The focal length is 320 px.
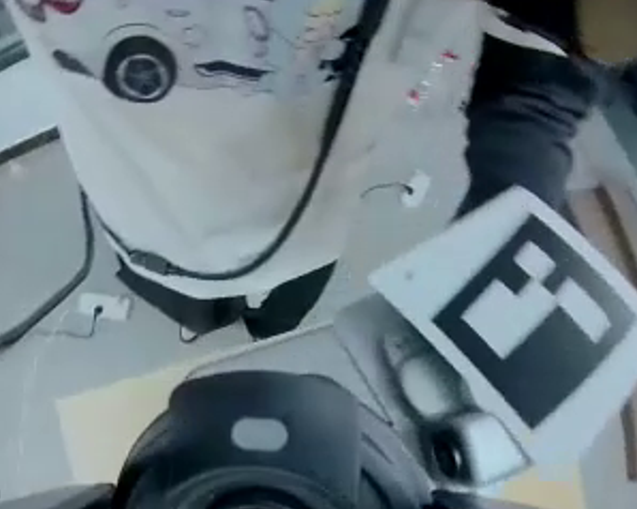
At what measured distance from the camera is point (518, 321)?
0.414ft

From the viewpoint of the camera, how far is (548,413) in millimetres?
104

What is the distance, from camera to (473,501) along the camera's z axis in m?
0.06

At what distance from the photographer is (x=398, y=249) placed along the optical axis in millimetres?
1368
